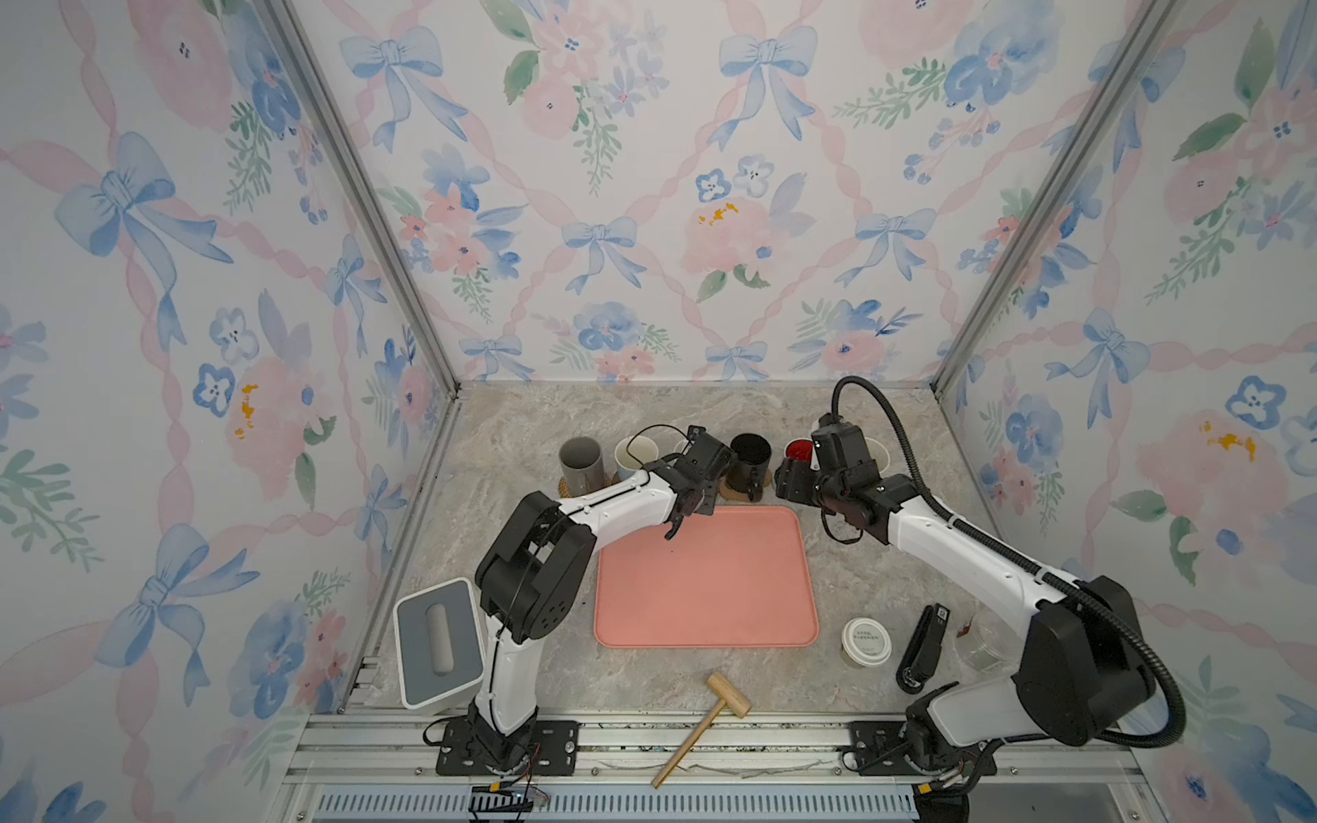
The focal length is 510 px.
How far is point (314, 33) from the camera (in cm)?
73.6
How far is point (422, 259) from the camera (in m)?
1.010
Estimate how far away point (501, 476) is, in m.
1.064
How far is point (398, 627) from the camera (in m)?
0.810
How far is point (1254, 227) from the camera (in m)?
0.594
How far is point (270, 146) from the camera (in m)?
0.698
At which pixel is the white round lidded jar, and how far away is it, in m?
(866, 642), 0.792 m
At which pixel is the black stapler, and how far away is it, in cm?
(919, 663), 79.5 cm
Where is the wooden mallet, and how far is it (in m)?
(734, 703), 0.780 m
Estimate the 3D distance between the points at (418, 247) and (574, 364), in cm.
40.0
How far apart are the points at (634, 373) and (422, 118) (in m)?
0.634
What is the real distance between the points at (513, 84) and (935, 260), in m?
0.826
